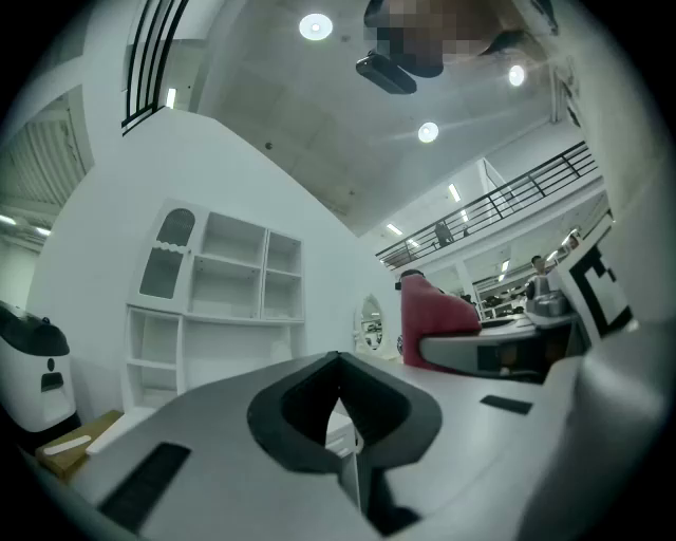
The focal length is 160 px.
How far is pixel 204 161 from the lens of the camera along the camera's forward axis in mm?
1114

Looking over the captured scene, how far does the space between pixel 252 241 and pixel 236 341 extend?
0.73 m

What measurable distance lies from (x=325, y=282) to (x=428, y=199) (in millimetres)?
4823

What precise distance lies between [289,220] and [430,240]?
3698mm

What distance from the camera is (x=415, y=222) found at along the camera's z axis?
4793 millimetres

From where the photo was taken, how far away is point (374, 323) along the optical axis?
1.68m

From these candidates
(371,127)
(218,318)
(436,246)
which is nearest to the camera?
(218,318)

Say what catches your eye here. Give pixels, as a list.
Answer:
- cloth [432, 318]

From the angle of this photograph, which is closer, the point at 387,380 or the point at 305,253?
the point at 387,380

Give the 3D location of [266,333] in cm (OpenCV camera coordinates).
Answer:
(-48.6, 42.7, 103.5)

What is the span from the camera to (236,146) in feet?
4.75

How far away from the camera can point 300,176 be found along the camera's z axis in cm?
433.4

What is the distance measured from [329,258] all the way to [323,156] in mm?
3753

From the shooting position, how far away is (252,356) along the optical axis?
91.8 cm

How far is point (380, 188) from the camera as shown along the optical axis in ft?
15.02

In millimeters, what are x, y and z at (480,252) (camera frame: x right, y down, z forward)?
(3001, -440, 2626)

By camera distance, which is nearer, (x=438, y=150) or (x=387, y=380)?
(x=387, y=380)

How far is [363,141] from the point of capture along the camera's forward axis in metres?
3.40
